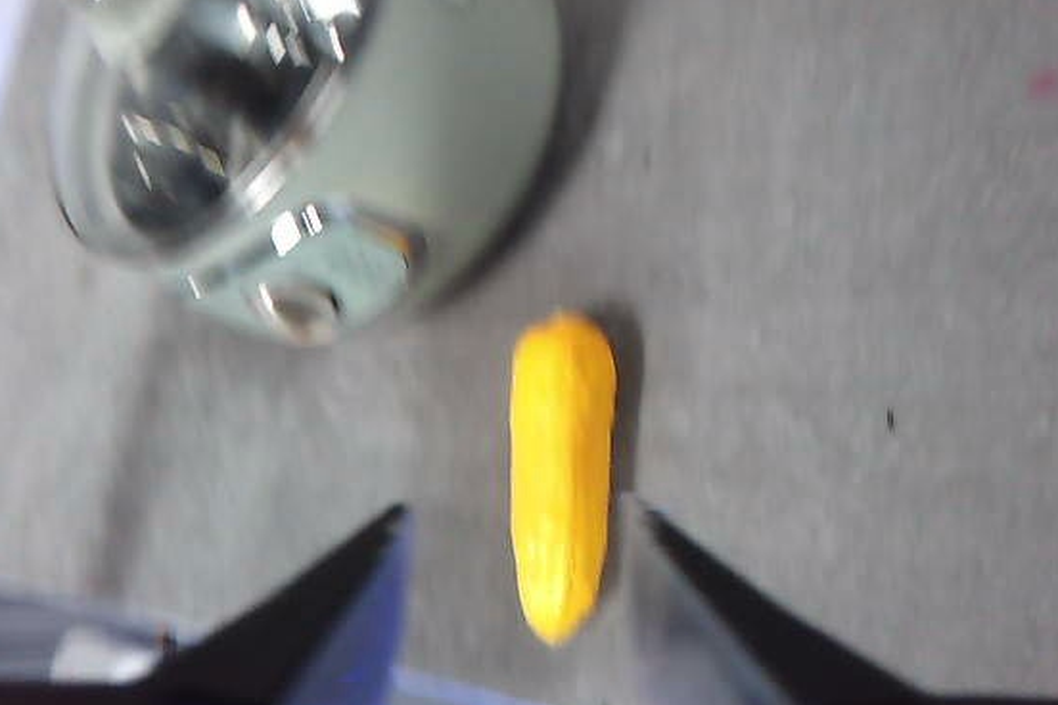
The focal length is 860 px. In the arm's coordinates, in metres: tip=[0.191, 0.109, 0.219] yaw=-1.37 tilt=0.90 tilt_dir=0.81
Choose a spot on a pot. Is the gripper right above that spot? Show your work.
Pot: pixel (480, 113)
Spot straight below the gripper: (887, 596)
Gap right in the picture ~ -0.127 m
Gap up in the picture ~ 0.200 m
Picture right, in the arm's axes = (cos(yaw), sin(yaw)) = (cos(-1.37), sin(-1.37)) = (0.199, -0.980)
Picture up, in the arm's axes = (-sin(yaw), cos(yaw)) = (0.980, 0.199)
Move = gap right * picture right + gap up * picture up = -0.127 * (0.199, -0.980) + 0.200 * (0.980, 0.199) = (0.171, 0.164) m
Goal = tip + move = (0.191, 0.109) + (0.171, 0.164) = (0.362, 0.273) m
Distance to move = sqrt(0.171**2 + 0.164**2) = 0.237 m
Lined up (within 0.02 m)? 0.237 >= 0.02, so no
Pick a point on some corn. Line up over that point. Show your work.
Corn: pixel (564, 477)
Spot straight below the gripper: (887, 596)
Gap right in the picture ~ -0.115 m
Gap up in the picture ~ 0.048 m
Picture right, in the arm's axes = (cos(yaw), sin(yaw)) = (cos(-1.37), sin(-1.37)) = (0.199, -0.980)
Picture up, in the arm's axes = (-sin(yaw), cos(yaw)) = (0.980, 0.199)
Move = gap right * picture right + gap up * picture up = -0.115 * (0.199, -0.980) + 0.048 * (0.980, 0.199) = (0.024, 0.122) m
Goal = tip + move = (0.191, 0.109) + (0.024, 0.122) = (0.215, 0.231) m
Distance to move = sqrt(0.024**2 + 0.122**2) = 0.124 m
Lined up before the move (within 0.02 m)? 0.124 >= 0.02, so no
